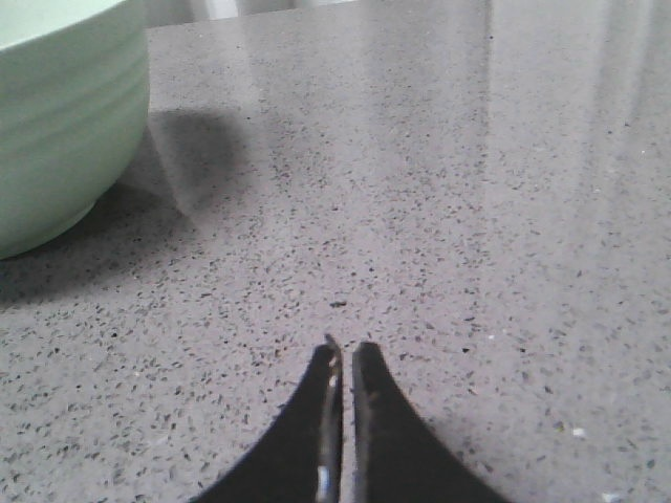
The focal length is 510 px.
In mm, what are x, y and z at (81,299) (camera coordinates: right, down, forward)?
(-106, 24, 213)

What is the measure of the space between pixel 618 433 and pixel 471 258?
0.269 ft

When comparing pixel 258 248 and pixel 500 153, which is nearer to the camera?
pixel 258 248

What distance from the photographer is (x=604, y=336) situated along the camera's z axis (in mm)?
166

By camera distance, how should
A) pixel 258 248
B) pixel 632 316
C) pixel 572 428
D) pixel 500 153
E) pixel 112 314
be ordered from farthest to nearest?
pixel 500 153, pixel 258 248, pixel 112 314, pixel 632 316, pixel 572 428

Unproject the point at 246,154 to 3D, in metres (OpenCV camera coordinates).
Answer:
(-0.055, -0.051, 0.303)

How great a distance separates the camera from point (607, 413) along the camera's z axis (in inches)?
5.71

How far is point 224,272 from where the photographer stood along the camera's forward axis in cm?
21.6

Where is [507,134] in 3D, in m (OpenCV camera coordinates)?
(0.092, -0.058, 0.283)

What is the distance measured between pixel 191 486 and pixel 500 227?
0.151 metres

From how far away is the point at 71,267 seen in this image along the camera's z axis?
23.2 centimetres

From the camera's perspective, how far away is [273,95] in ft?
1.234

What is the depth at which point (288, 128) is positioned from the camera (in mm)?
327

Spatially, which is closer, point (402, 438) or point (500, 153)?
point (402, 438)

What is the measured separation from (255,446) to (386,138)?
24.3 centimetres

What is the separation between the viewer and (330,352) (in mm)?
107

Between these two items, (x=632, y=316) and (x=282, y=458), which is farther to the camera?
(x=632, y=316)

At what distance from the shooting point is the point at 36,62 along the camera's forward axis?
6.93 inches

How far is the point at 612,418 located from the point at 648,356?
27 mm

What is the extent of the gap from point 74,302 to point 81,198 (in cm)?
4.6

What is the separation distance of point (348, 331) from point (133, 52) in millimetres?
150

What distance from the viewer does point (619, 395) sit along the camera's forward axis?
149 millimetres

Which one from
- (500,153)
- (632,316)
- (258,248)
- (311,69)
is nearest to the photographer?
(632,316)
